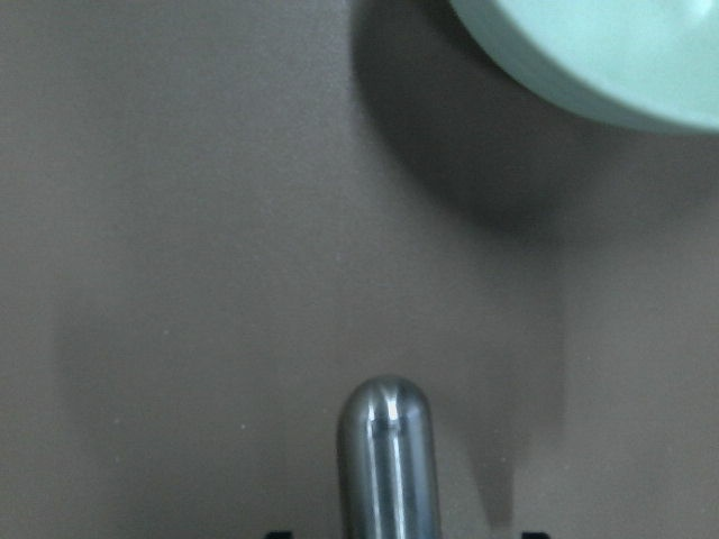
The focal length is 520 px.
point (x=609, y=510) camera range ... 0.16 meters
depth to point (x=181, y=522) ... 0.15 meters
point (x=483, y=29)–point (x=609, y=510) distance ... 0.15 meters
more distant: point (x=702, y=358) or point (x=483, y=29) ... Point (x=702, y=358)
depth reading for point (x=467, y=520) ... 0.16 meters
